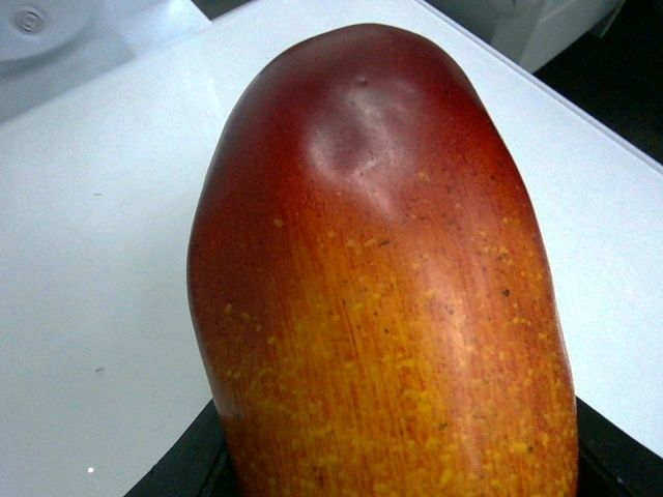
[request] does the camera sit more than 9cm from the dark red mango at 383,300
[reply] No
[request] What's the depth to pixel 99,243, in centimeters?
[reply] 17.4cm
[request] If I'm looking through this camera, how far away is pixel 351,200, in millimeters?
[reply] 60mm
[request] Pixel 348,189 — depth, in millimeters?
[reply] 60mm
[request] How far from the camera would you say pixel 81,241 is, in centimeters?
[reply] 17.5cm
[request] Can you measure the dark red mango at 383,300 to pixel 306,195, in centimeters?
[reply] 1.9cm
